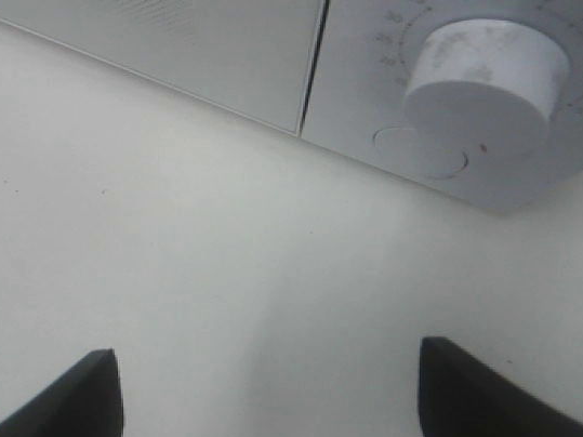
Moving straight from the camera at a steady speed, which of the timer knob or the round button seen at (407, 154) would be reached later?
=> the round button
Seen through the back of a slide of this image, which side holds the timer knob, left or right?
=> left
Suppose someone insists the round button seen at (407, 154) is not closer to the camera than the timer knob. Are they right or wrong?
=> right
